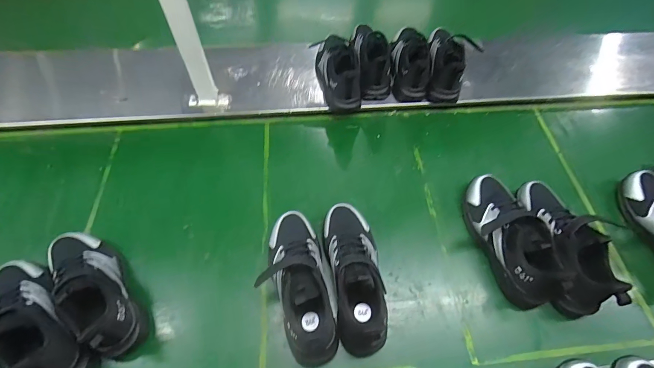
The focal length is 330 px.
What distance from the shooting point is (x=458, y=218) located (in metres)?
0.649

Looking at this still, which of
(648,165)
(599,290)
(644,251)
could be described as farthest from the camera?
(648,165)

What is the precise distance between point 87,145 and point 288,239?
1.646 feet

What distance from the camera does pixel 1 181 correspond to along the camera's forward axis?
2.137 ft

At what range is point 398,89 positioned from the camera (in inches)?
30.63

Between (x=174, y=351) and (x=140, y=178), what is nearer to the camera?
(x=174, y=351)

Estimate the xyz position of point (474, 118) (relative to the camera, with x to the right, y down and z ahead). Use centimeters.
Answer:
(35.3, -15.8, 78.1)

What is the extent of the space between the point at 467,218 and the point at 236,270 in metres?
0.450

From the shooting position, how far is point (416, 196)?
0.672 meters

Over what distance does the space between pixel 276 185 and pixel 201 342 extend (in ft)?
1.017

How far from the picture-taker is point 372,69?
0.737m

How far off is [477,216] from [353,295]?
11.18 inches

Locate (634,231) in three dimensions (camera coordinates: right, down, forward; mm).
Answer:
(603, 92, 637)

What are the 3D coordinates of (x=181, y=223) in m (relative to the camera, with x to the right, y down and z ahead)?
(-0.281, 0.075, 0.626)

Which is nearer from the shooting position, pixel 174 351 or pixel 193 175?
pixel 174 351

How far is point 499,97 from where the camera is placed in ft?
2.824

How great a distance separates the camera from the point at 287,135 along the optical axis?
28.84 inches

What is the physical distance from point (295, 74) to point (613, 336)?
84.8cm

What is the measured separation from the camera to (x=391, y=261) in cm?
60.0

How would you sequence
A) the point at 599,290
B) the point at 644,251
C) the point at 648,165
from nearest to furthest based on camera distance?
the point at 599,290 < the point at 644,251 < the point at 648,165

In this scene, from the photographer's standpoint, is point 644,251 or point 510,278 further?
point 644,251

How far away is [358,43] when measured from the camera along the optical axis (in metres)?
0.786

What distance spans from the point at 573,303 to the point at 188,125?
0.822 meters
